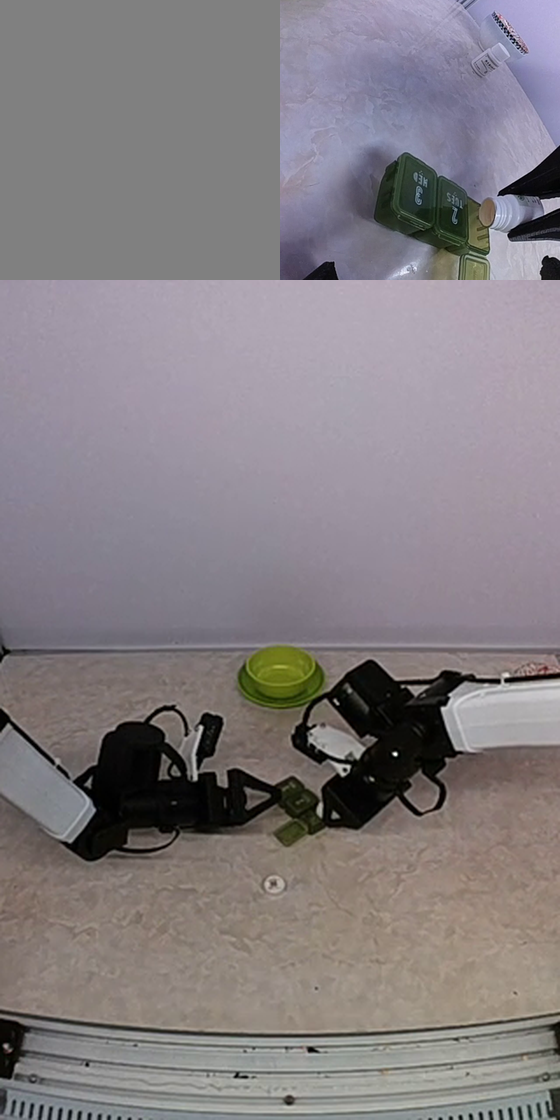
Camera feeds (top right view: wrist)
Image vertical correction to aim the jaws at the white tub at (507, 35) ... Up
the uncapped small white bottle at (517, 210) horizontal side vs hand ... Right
measured fingertip distance to the dark green pill box at (423, 201) ... 5 cm
L/R offset from the gripper to the white tub at (507, 35) ... 14 cm right
